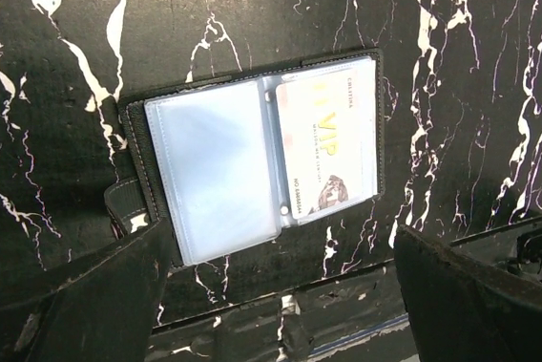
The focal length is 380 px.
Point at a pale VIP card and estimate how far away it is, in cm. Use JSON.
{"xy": [319, 116], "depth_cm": 22.1}
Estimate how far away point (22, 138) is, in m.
0.164
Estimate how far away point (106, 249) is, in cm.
10.8
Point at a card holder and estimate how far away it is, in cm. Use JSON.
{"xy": [247, 159], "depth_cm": 20.7}
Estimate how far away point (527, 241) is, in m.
0.410
